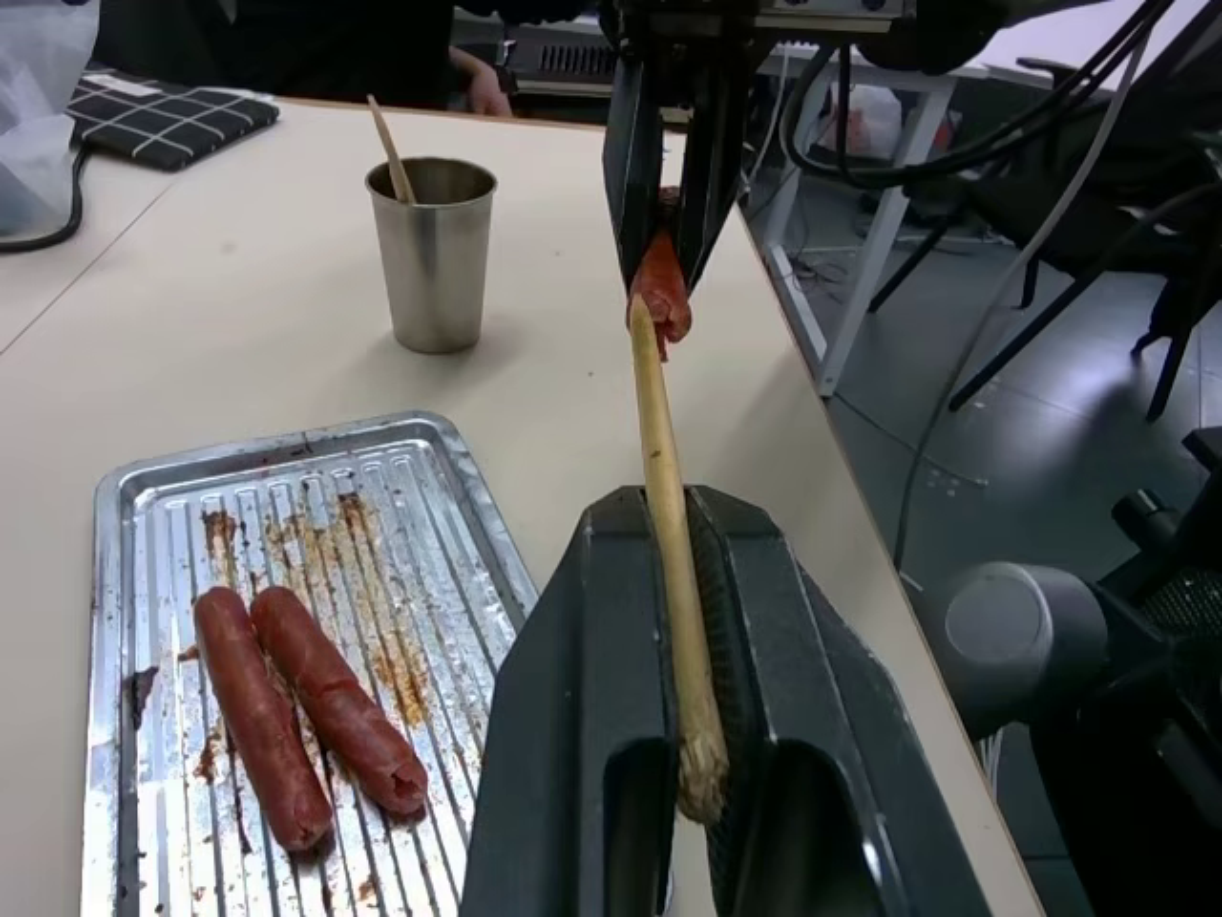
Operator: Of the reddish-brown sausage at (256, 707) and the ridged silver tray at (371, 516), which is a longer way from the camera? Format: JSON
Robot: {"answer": "ridged silver tray"}
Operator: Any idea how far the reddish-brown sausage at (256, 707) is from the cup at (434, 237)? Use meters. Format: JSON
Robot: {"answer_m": 0.228}
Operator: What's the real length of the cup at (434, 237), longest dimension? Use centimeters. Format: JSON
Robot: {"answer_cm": 9.9}
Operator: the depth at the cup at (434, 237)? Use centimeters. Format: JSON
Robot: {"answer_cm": 36.0}
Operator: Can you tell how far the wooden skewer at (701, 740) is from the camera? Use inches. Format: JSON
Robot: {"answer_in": 2.5}
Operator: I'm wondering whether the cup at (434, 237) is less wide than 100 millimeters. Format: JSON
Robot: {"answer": true}
